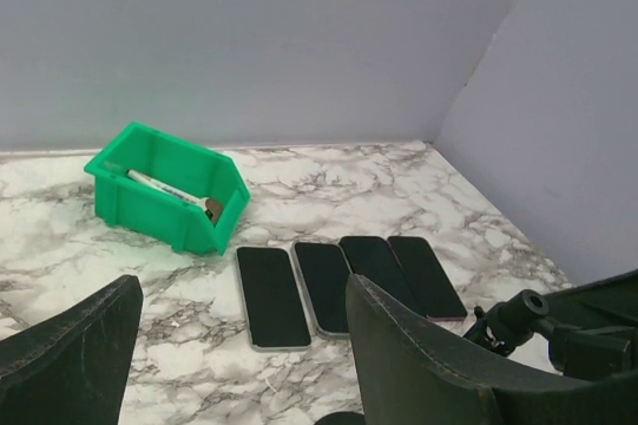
Question: In the left-right direction, how far is the phone near (277, 325) from the fingers?
A) left: 22 millimeters
B) right: 22 millimeters
Answer: B)

Question: Would the hand remain short of the phone near (277, 325) following a 90 millimeters forward move along its axis?
A) No
B) Yes
Answer: B)

